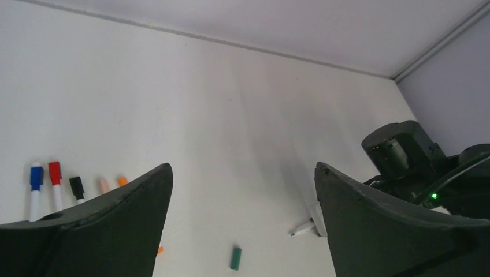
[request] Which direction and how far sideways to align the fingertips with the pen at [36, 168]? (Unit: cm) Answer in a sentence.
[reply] To line the gripper up with the pen at [36, 168], it needs to move 27.6 centimetres to the left.
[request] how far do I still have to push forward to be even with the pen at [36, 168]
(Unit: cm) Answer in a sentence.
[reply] The axial distance from the jaws to the pen at [36, 168] is 9.7 centimetres.
